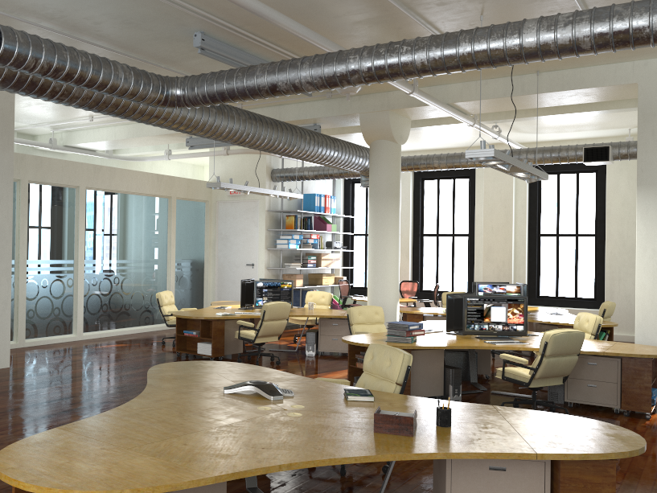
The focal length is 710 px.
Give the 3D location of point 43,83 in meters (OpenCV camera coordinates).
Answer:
(-2.75, -1.61, 6.58)

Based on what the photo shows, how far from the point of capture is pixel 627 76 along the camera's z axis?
1058 cm

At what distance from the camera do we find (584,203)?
972 inches

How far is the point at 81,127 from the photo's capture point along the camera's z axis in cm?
1441

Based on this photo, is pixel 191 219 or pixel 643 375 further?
pixel 191 219

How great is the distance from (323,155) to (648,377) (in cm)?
566

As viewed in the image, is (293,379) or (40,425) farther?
(40,425)

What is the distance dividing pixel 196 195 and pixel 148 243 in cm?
204

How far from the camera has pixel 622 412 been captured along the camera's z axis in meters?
9.24

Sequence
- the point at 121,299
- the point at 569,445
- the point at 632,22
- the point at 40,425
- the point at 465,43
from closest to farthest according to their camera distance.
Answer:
1. the point at 569,445
2. the point at 632,22
3. the point at 465,43
4. the point at 40,425
5. the point at 121,299

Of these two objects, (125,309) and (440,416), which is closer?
(440,416)

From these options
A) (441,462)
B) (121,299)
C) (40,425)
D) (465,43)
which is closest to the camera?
(441,462)

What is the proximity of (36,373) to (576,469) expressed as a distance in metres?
7.59

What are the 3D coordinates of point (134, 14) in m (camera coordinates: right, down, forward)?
(-2.13, -2.59, 7.70)

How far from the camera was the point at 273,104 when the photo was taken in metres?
12.8

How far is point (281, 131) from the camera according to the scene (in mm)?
10747

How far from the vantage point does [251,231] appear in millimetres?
16915

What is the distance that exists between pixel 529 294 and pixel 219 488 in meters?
15.1

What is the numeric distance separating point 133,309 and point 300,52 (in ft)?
25.1

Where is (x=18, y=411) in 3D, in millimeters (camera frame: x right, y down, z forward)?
(-3369, 1824, 7351)

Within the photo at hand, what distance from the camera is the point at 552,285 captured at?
24794mm

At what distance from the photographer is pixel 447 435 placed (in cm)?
449

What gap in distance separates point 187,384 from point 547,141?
1400cm
